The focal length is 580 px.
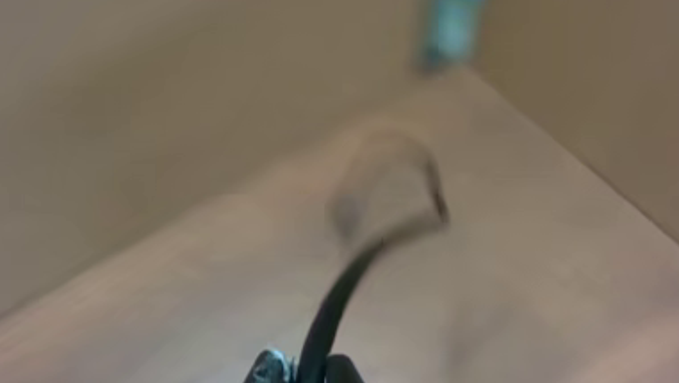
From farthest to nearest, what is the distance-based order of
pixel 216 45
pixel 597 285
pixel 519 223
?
pixel 519 223 > pixel 597 285 > pixel 216 45

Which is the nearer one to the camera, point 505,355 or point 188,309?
point 505,355

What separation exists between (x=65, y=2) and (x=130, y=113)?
0.419 ft

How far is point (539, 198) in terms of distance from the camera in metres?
0.634

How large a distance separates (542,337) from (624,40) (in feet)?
0.945

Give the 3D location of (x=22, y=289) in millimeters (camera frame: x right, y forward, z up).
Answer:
(-325, 582, -100)

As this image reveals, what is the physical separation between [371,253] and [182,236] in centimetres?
20.7

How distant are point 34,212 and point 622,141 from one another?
1.918 feet

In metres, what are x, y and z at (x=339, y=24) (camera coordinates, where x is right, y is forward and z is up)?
(0.000, 0.609, 0.178)

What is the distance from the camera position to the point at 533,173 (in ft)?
2.136

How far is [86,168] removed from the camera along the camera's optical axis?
529 mm

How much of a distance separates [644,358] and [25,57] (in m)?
0.584

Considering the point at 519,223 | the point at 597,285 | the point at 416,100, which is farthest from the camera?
the point at 416,100

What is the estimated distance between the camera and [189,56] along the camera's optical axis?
513mm

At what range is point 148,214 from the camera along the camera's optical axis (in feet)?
2.057

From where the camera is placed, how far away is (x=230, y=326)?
0.575m

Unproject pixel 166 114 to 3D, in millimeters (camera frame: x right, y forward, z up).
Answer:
(-166, 545, 73)

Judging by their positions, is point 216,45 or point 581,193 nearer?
point 216,45

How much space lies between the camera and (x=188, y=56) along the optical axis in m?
0.511

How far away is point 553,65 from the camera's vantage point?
2.060 feet

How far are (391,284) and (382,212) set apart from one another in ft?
0.272

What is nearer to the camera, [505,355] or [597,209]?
[505,355]

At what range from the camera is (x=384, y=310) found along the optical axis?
0.577 metres
